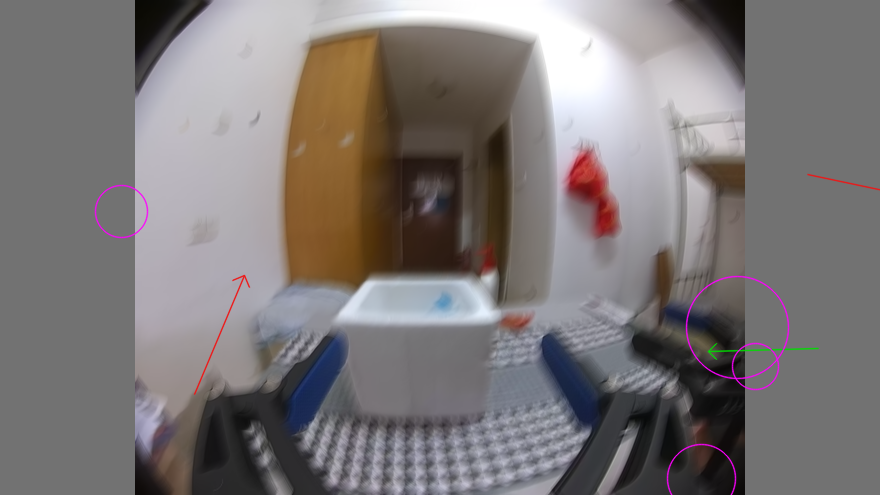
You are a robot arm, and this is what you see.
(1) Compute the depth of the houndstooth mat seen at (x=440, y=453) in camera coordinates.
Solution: 0.22 m
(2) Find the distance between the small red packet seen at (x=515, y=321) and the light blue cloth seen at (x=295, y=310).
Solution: 1.18 m
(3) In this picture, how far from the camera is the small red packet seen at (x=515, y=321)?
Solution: 0.54 m
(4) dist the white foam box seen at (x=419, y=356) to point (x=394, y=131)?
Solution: 3.28 m
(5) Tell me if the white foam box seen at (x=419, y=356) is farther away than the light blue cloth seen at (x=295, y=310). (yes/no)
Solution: no
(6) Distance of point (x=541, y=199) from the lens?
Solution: 1.57 m
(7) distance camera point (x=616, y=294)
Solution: 1.59 m
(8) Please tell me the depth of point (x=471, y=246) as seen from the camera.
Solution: 3.81 m
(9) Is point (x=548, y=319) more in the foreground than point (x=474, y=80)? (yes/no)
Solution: yes
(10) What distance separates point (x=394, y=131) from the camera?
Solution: 2.81 m
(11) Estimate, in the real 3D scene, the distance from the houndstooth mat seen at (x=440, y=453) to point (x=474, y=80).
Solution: 2.88 m
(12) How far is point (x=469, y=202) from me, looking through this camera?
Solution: 3.93 m
